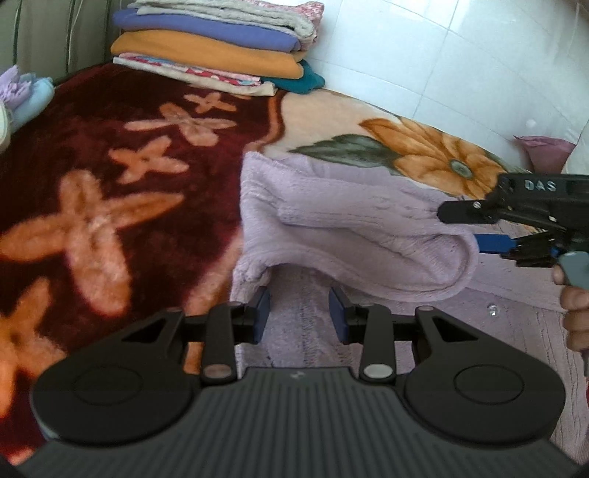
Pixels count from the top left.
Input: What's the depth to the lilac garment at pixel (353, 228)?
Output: 20.1 cm
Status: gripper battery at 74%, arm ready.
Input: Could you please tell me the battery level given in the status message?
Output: 74%
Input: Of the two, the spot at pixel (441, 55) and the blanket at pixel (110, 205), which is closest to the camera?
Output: the blanket
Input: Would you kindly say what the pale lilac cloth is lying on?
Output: It is lying on a flower-patterned blanket.
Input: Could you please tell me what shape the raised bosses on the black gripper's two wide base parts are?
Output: They are round.
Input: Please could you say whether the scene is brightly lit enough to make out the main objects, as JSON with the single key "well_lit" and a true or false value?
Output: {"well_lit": true}
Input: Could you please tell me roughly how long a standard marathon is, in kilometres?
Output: About 42.2 kilometres
